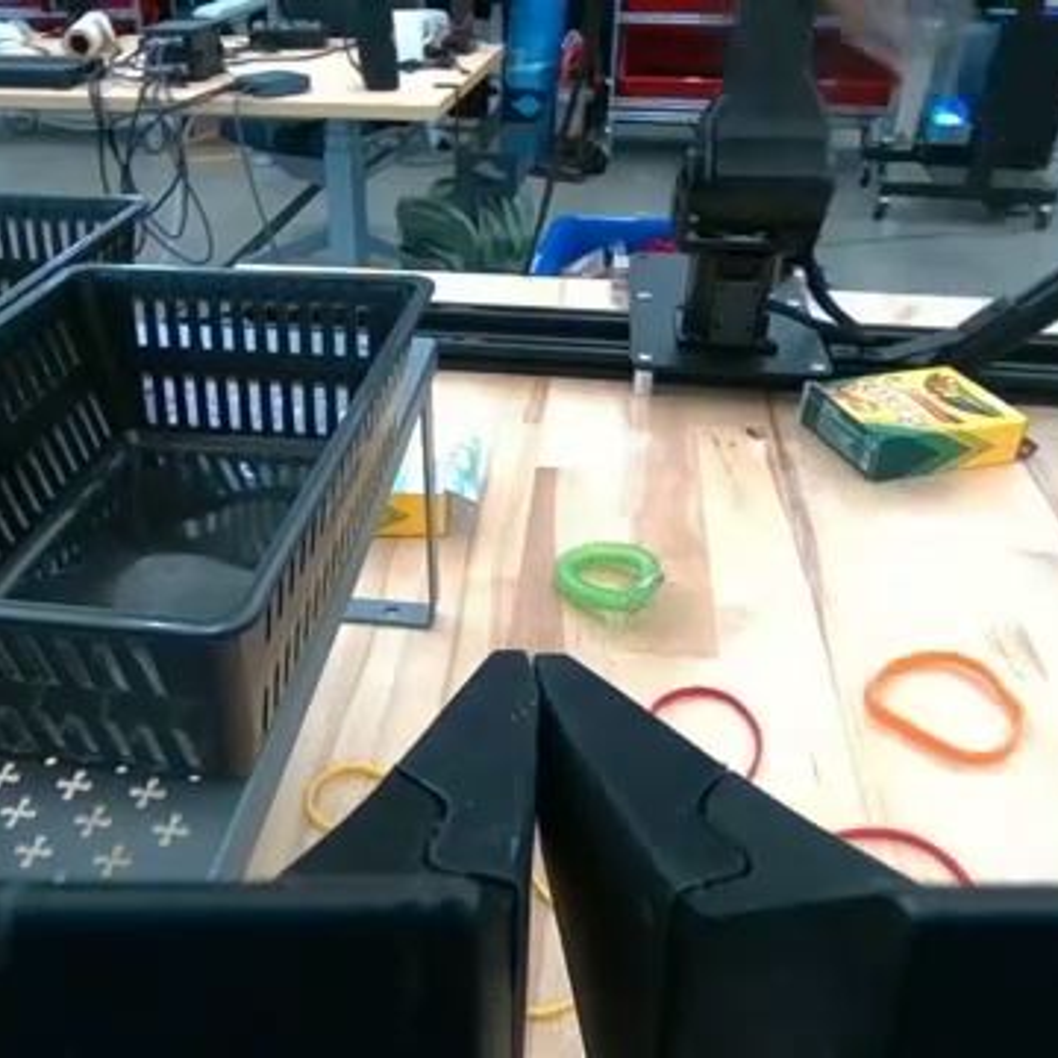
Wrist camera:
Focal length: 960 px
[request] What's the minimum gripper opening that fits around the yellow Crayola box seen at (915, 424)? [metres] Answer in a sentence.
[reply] My estimate is 0.106 m.
